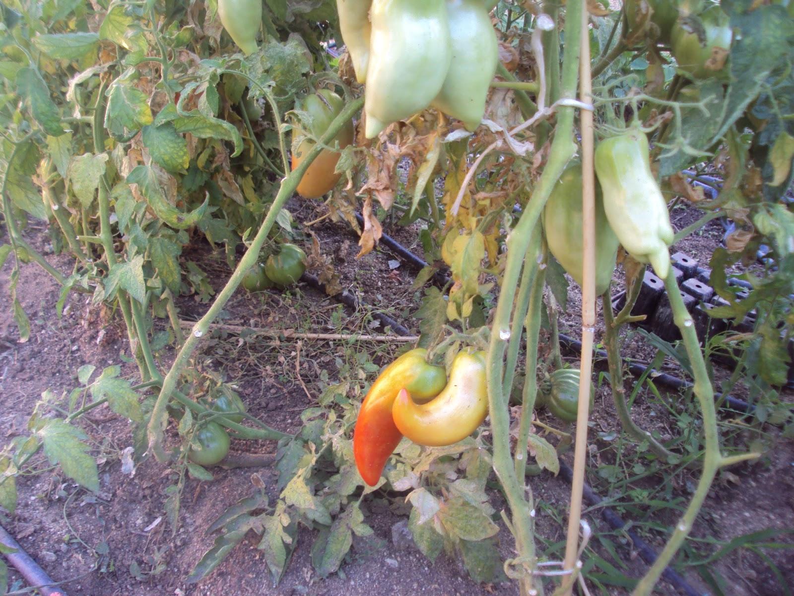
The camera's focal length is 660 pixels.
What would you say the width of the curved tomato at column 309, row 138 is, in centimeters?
About 6.4 centimeters
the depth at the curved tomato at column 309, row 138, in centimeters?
About 71.6 centimeters
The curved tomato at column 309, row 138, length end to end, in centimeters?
About 12.3 centimeters
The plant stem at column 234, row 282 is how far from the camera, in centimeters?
About 66.5 centimeters
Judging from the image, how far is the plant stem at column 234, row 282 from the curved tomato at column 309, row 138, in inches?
About 7.1 inches
